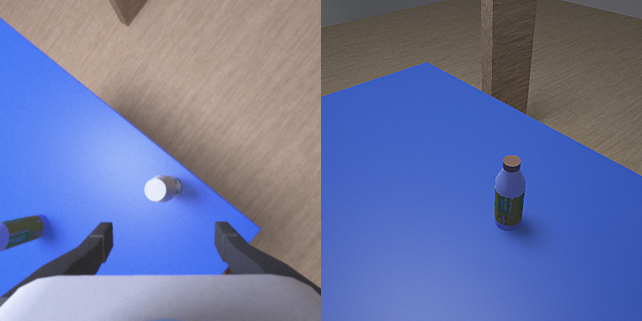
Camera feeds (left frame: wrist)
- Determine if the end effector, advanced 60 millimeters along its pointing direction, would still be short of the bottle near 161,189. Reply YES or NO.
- YES
